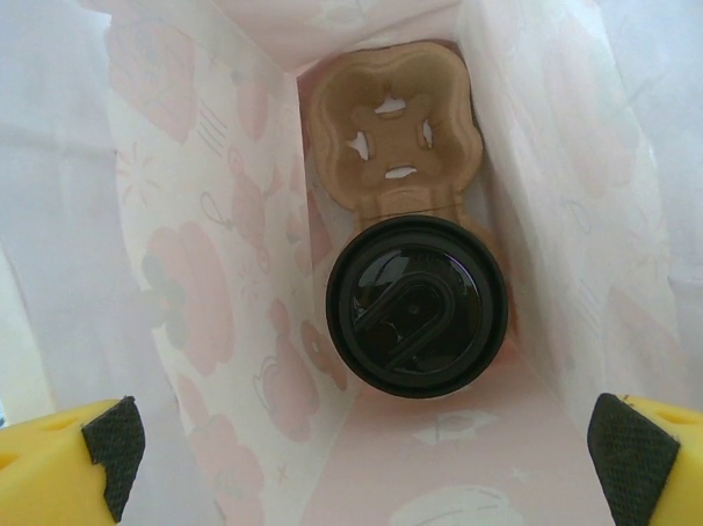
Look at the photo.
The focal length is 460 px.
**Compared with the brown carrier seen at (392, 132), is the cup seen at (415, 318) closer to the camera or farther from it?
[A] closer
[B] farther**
[A] closer

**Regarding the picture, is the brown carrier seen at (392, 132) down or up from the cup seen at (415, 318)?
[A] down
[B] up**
[B] up

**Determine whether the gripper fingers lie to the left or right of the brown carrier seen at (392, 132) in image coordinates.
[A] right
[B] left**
[B] left

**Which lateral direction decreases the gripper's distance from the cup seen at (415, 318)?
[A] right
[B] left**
[A] right

